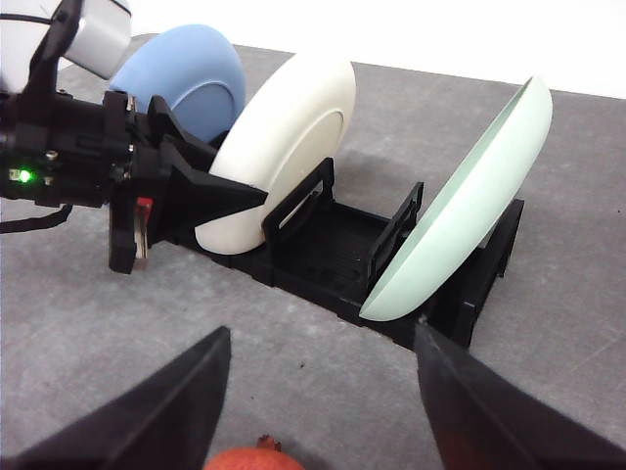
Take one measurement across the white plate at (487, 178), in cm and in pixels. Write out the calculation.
Real span ≈ 16.4 cm
Edge pixels: (383, 321), (550, 96)
Apparent span = sqrt((550 - 383)^2 + (321 - 96)^2) = 280 px
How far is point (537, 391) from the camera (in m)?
0.31
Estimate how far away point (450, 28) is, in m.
0.66
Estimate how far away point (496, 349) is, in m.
0.34
